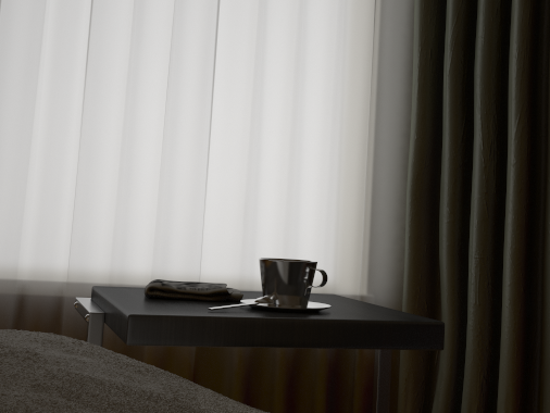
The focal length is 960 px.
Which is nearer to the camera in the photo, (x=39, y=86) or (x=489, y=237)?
(x=489, y=237)

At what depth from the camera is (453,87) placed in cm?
241

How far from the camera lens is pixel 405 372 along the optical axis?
249cm

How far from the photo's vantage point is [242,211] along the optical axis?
8.32ft

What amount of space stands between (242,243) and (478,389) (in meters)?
0.69

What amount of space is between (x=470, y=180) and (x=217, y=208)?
0.66 m

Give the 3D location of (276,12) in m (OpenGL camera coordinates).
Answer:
(0.00, 0.53, -2.57)

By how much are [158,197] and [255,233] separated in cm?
27

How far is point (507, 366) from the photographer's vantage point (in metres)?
2.26

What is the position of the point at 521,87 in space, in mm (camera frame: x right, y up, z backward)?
(594, 286, -2282)

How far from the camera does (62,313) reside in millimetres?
2491

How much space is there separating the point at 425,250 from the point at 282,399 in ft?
1.73

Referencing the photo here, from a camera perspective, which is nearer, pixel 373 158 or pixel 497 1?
pixel 497 1

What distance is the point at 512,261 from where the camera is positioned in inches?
89.3

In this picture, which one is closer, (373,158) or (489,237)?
(489,237)

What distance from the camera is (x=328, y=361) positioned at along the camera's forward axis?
2539mm

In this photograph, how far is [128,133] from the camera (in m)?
2.48

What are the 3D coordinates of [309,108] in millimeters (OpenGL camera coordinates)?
(92, 264, -2571)

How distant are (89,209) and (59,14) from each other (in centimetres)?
51

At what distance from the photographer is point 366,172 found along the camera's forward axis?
8.41 feet

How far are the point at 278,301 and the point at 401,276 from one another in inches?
42.3
